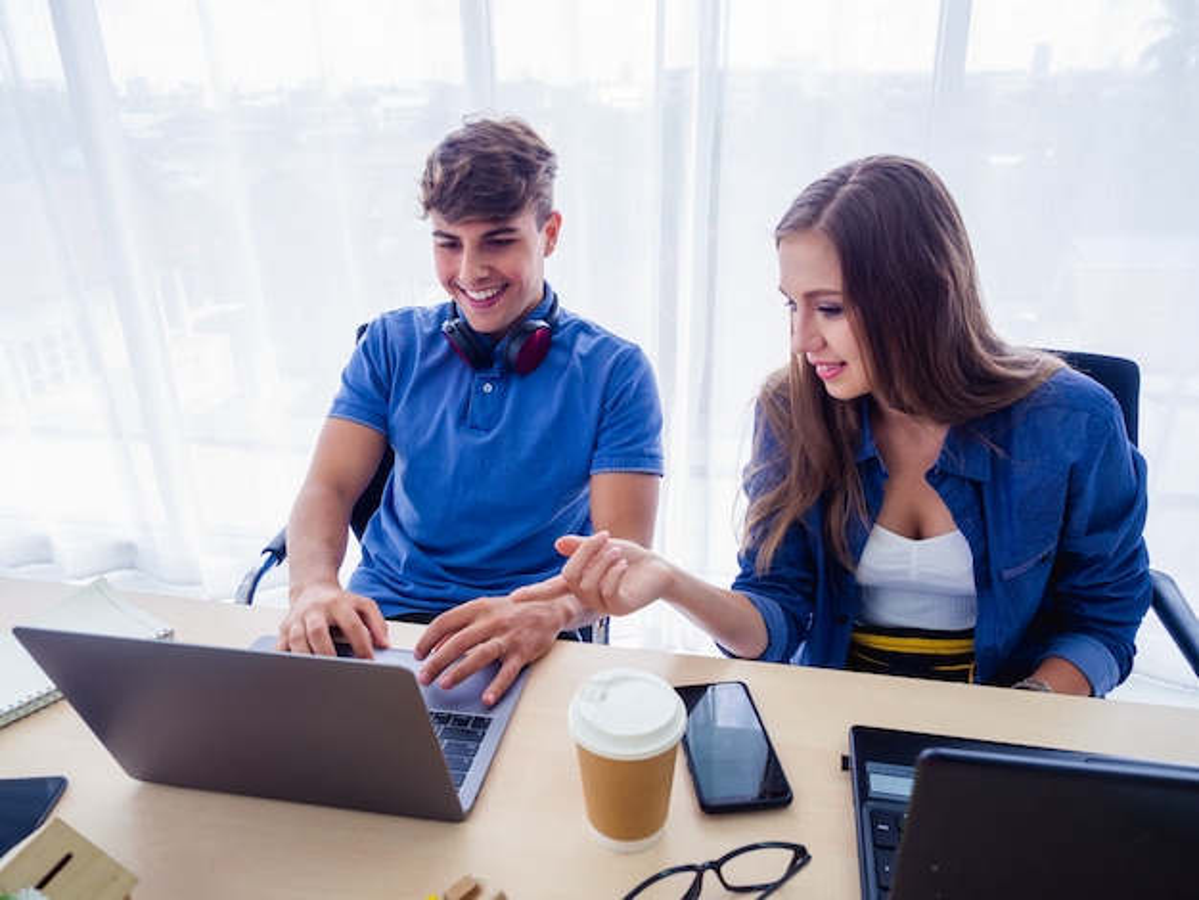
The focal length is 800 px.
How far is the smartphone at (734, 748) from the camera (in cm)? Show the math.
Opposite edges: (712, 683), (748, 812)
True span parallel to the image plane ≈ 12.5 cm
Apparent span = √((748 - 712)² + (812 - 683)²) = 134 px
Depth = focal length · true span / apparent span = 800 · 12.5 / 134 = 74.6 cm
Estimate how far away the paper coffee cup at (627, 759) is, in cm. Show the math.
Opposite edges: (638, 669), (602, 845)
True span parallel to the image plane ≈ 13.8 cm
Apparent span = √((638 - 602)² + (845 - 669)²) = 180 px
Depth = focal length · true span / apparent span = 800 · 13.8 / 180 = 61.3 cm
